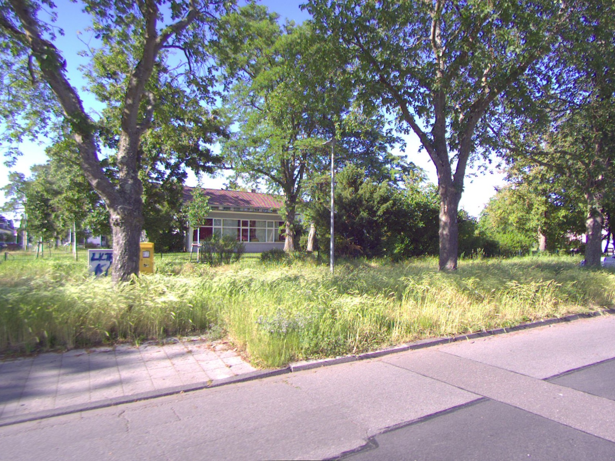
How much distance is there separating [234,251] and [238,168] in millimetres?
13290

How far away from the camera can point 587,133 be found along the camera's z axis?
13819 mm

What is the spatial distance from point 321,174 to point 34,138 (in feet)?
77.3

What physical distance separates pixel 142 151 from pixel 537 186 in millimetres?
28286

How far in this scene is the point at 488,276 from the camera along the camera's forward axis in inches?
341

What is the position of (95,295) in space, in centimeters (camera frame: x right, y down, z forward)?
(-318, 94, 564)

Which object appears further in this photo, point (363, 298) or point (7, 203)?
point (7, 203)

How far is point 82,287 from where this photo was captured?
6597mm

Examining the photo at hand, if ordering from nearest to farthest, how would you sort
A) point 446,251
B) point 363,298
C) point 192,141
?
point 363,298, point 446,251, point 192,141

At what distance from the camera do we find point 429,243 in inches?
910

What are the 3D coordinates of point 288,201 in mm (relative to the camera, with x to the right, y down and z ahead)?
(-1789, -2568, 35133)

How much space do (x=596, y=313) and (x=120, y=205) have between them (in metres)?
9.90

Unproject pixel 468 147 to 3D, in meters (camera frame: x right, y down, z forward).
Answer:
(5.08, -2.53, 12.01)

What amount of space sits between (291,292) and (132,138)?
390cm

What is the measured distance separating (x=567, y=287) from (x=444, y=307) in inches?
150

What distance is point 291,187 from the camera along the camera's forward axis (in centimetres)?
3587

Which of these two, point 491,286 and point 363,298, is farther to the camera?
point 491,286

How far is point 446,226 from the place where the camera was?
10.7 meters

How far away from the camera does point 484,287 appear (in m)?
8.36

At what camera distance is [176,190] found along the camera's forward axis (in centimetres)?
1686

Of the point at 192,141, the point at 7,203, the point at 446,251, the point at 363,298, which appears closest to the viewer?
the point at 363,298

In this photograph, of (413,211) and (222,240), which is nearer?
(222,240)

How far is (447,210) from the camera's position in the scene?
10.6 meters
